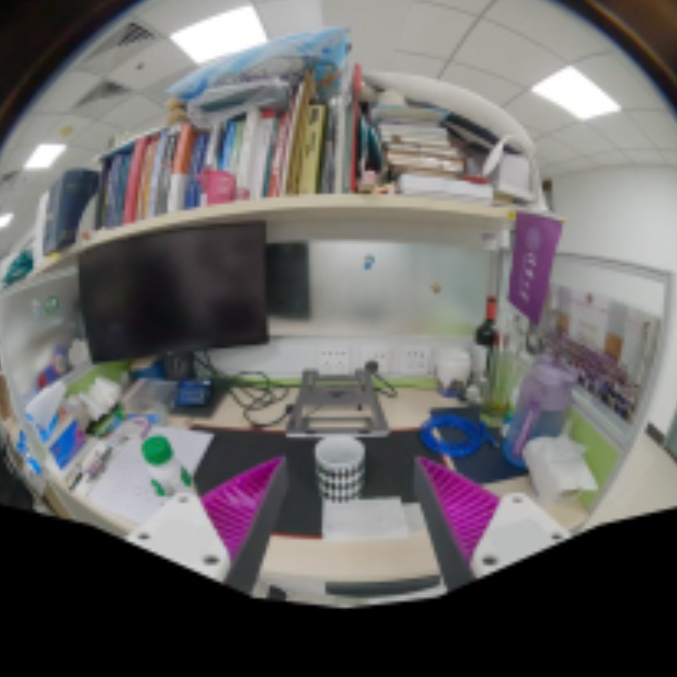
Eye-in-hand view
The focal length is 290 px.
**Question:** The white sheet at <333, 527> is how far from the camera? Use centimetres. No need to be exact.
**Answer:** Approximately 38 centimetres

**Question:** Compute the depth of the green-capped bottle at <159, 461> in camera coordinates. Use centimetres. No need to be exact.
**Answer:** Approximately 28 centimetres

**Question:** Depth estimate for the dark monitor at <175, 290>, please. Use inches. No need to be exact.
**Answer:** Approximately 25 inches

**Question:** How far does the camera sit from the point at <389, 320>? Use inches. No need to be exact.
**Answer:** Approximately 32 inches

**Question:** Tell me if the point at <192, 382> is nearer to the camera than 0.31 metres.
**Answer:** No

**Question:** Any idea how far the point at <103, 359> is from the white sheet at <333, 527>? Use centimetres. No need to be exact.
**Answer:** Approximately 75 centimetres

